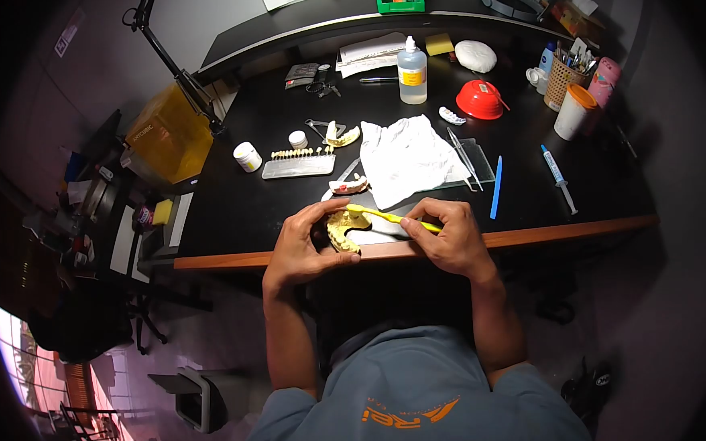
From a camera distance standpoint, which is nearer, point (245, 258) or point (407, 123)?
point (245, 258)

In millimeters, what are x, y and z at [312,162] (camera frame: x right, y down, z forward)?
(-76, -111, 454)

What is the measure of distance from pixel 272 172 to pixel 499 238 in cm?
42.3

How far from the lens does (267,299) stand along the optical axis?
323 millimetres

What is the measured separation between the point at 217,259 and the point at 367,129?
1.202 ft

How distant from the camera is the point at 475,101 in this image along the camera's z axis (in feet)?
1.440

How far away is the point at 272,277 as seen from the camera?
320mm

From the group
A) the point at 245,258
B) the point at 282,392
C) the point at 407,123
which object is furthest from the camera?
the point at 407,123

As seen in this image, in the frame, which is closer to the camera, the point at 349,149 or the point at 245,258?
the point at 245,258

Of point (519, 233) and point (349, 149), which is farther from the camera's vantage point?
point (349, 149)

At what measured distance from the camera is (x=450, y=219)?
282 millimetres

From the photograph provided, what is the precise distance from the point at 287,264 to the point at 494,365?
0.381 meters

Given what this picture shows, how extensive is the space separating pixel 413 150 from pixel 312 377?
0.441 metres

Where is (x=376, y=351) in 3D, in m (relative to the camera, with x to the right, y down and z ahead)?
(0.042, 0.239, 0.405)

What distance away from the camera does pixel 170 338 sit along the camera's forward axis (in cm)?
116.5

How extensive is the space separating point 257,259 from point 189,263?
0.559 ft

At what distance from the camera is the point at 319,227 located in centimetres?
39.0

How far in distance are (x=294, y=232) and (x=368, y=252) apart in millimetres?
111

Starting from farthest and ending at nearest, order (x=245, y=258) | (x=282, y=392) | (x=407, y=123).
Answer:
(x=407, y=123)
(x=245, y=258)
(x=282, y=392)

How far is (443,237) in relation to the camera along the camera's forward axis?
0.291 metres

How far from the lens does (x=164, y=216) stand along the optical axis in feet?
2.549

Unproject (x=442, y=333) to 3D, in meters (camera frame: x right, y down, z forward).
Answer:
(0.177, 0.223, 0.429)

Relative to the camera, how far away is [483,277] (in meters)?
0.276
